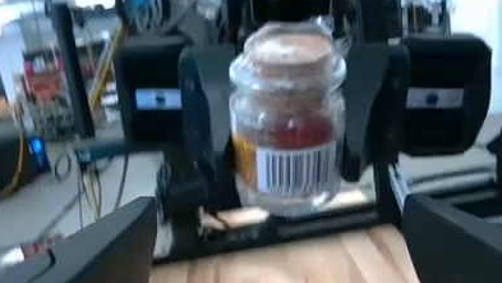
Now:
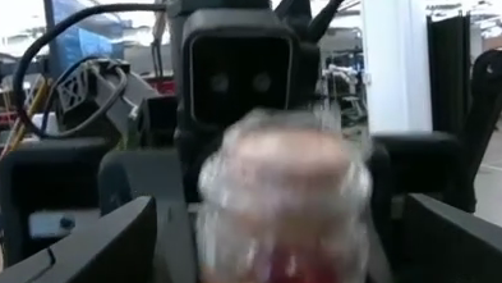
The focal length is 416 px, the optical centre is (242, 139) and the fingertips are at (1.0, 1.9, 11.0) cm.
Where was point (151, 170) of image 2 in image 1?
[214, 62]
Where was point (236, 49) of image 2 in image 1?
out of view
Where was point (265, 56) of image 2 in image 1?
out of view
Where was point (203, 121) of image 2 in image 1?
[260, 22]
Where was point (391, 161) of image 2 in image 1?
[411, 60]
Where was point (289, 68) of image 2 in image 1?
out of view
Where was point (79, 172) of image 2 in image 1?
[166, 63]
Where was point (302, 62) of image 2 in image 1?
out of view
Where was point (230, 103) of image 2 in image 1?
[282, 6]
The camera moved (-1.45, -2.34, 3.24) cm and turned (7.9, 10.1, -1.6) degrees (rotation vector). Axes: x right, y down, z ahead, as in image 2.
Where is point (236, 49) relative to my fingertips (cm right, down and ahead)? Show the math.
Same point in image 1: out of view, so can't triangulate
Depth ≈ 16.8 cm
Right of the camera = (x - centre x) · depth / focal length = (236 - 242) · 16.8 / 416 = -0.2 cm
Down from the camera = (y - centre y) · depth / focal length = (49 - 139) · 16.8 / 416 = -3.6 cm
Offset = (right, down, depth) - fingertips = (-0.2, -3.6, 16.8) - (1.0, 1.9, 11.0) = (-1.2, -5.5, 5.8) cm
Would closing now pinch that exact spot? no
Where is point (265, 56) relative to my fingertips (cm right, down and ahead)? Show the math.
Same point in image 1: out of view, so can't triangulate
Depth ≈ 17.1 cm
Right of the camera = (x - centre x) · depth / focal length = (265 - 242) · 17.1 / 416 = 0.9 cm
Down from the camera = (y - centre y) · depth / focal length = (56 - 139) · 17.1 / 416 = -3.4 cm
Offset = (right, down, depth) - fingertips = (0.9, -3.4, 17.1) - (1.0, 1.9, 11.0) = (-0.1, -5.3, 6.1) cm
Would closing now pinch that exact spot? no
